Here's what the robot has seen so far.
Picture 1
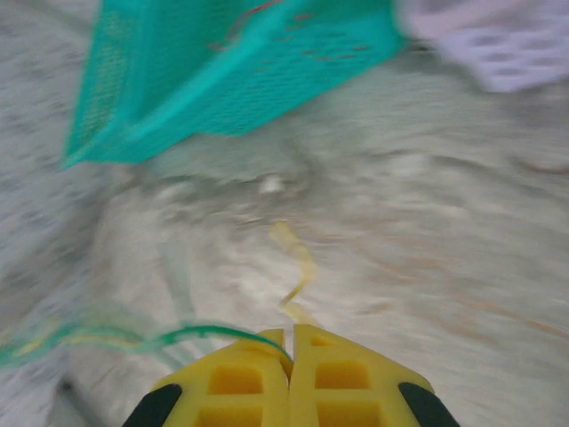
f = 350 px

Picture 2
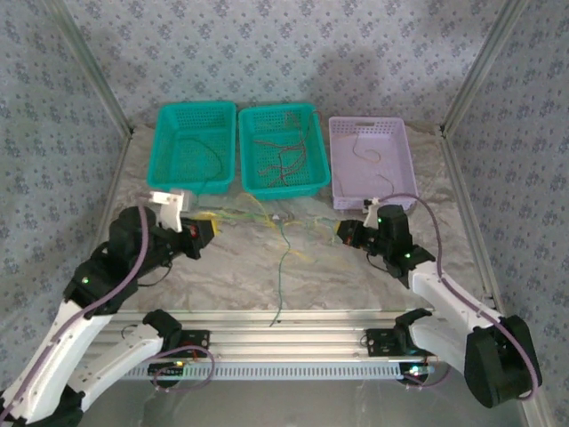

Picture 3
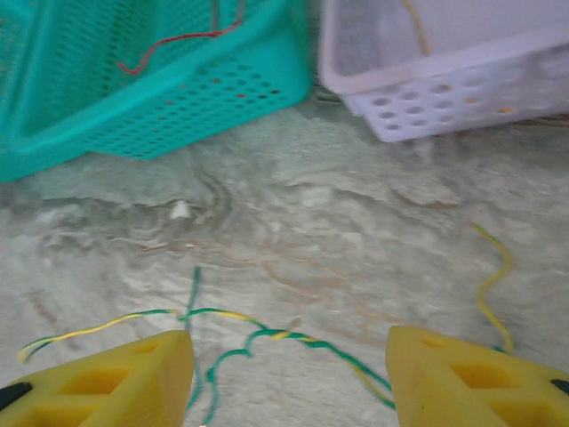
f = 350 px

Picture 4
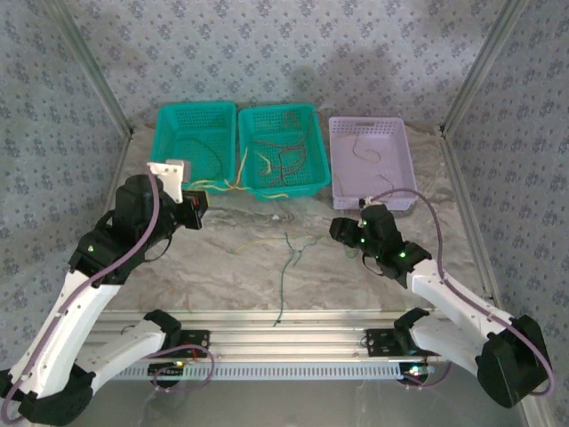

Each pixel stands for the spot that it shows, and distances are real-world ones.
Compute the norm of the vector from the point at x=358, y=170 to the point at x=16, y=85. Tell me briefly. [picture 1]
Roughly 73.5 cm.

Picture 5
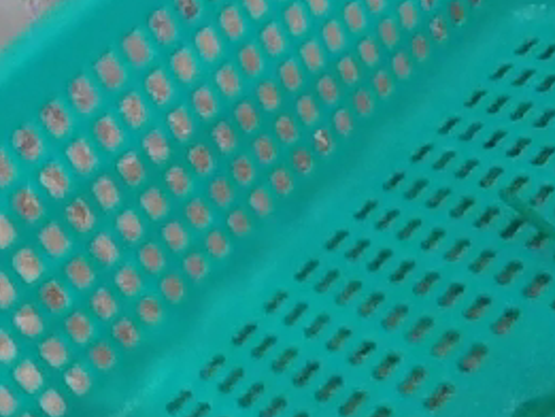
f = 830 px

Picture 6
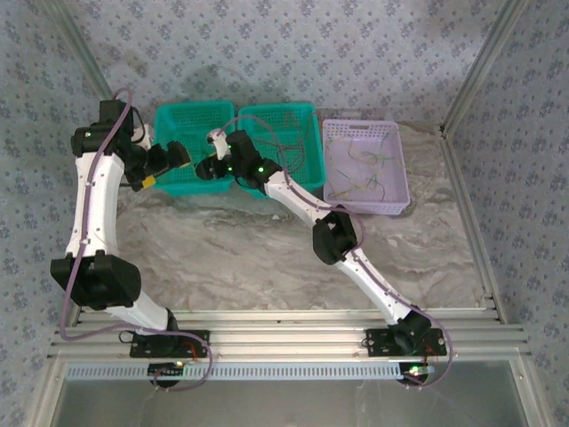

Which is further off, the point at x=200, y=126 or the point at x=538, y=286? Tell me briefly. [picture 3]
The point at x=200, y=126 is farther.

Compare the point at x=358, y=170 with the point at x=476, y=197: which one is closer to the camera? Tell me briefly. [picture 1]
I'd say the point at x=476, y=197.

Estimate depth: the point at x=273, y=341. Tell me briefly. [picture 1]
Roughly 8.4 cm from the viewpoint.

